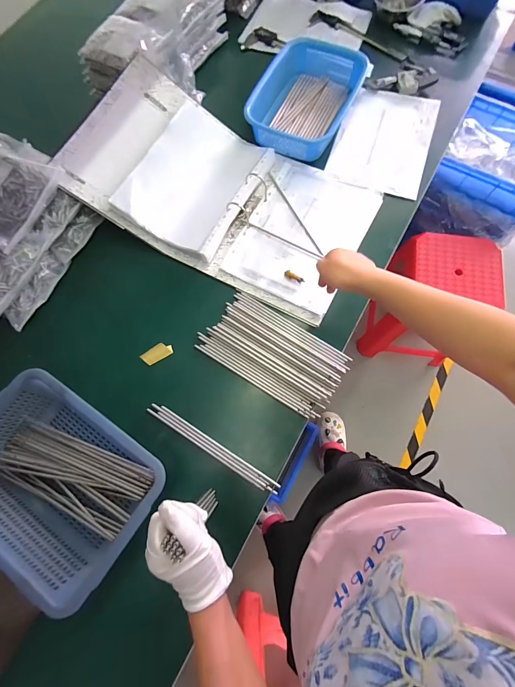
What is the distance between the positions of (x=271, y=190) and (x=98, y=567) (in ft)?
2.424

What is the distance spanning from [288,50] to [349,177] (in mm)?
314

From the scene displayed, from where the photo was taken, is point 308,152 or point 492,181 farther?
point 492,181

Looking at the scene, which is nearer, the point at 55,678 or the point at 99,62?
the point at 55,678

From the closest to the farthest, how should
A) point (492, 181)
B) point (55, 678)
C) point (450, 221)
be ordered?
point (55, 678) < point (492, 181) < point (450, 221)

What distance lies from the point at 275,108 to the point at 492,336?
70.9 centimetres

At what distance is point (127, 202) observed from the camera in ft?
2.064

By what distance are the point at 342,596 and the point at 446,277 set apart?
0.912m

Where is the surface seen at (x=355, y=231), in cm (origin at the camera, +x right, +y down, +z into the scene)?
(20.6, -23.3, 64.9)

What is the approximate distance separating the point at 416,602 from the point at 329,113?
87.6 centimetres

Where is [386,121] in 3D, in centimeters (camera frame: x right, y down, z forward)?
(29.8, -51.1, 71.6)

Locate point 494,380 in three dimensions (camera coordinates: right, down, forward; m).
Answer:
(0.230, 0.036, 0.300)

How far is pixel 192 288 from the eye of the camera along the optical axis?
73.0 centimetres

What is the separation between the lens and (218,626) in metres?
0.300

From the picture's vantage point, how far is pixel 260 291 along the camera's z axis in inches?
24.70

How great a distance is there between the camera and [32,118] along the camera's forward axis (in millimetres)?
751

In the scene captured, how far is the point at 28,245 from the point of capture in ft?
1.960

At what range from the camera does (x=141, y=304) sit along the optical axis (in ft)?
2.273

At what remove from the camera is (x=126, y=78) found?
2.110 feet

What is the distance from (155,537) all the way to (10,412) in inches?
15.11

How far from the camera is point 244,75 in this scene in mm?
782

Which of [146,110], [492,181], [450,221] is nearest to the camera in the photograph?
[146,110]

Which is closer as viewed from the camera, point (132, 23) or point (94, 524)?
point (94, 524)
